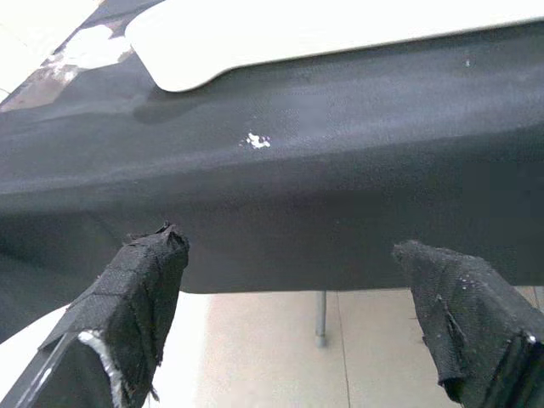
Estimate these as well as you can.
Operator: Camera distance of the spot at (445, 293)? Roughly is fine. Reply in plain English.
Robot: It's roughly 8 cm from the lens.
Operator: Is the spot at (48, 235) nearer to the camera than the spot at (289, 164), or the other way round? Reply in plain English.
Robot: The spot at (289, 164) is the nearer one.
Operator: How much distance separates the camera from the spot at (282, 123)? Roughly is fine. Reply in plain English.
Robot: 17 cm from the camera.
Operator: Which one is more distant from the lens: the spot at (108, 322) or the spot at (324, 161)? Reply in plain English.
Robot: the spot at (324, 161)
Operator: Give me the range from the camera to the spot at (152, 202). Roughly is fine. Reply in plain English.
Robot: Roughly 18 cm.
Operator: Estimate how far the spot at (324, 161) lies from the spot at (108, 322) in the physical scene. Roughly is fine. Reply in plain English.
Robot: 11 cm
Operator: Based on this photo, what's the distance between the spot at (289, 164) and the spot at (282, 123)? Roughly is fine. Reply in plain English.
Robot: Best guess: 3 cm.
